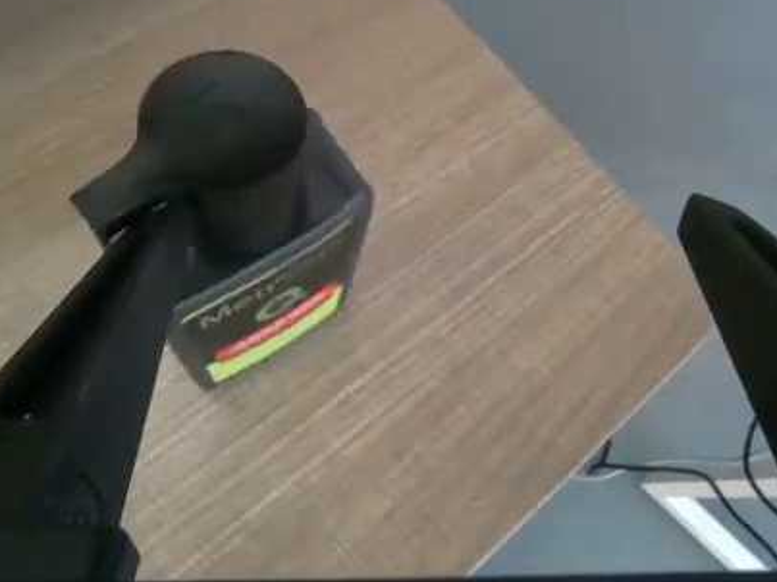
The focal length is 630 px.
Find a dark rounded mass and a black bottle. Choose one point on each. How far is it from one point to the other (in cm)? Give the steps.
Dark rounded mass: at (222, 106), depth ≈ 11.5 cm
Black bottle: at (236, 158), depth ≈ 11.4 cm
Offset in the image plane ≈ 1.0 cm
Depth offset = 11.5 − 11.4 = 0.1 cm
Total distance = √(offset in the image plane² + depth offset²) = √(1.0² + 0.1²) = 1.0 cm
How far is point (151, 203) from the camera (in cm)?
11.3
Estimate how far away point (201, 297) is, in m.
0.141
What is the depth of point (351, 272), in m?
0.201
